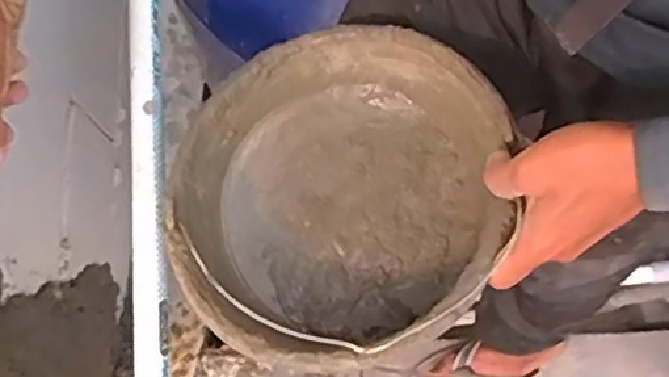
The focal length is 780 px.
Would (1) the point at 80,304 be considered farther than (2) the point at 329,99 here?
Yes

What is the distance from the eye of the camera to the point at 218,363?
1310 mm

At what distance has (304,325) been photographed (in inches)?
23.09

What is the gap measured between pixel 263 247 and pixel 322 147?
92 millimetres

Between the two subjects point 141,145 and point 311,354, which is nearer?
point 311,354

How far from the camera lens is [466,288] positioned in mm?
488

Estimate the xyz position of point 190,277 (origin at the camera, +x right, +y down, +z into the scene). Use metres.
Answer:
(-0.099, 0.061, 0.538)

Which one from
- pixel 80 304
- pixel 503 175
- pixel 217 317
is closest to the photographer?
pixel 503 175

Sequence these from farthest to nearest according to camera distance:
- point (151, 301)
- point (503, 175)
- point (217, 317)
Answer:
1. point (151, 301)
2. point (217, 317)
3. point (503, 175)

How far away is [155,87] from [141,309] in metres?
0.178

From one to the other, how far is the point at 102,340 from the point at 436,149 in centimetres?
68.9

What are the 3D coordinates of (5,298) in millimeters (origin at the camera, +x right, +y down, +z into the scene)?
(-338, 113, 808)

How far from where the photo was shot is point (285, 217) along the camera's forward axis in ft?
2.002

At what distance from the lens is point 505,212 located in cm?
50.5

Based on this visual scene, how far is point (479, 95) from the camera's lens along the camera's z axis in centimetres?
55.0

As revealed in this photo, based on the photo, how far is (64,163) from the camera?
3.630ft

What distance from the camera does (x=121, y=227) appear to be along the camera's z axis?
1.195 metres

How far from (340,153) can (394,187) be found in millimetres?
51

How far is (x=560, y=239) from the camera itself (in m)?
0.459

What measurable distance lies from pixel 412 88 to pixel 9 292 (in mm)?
485

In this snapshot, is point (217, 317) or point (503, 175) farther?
point (217, 317)

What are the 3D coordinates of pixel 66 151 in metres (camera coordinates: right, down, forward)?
(-0.377, -0.052, 1.106)

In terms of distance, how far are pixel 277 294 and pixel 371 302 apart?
0.075m
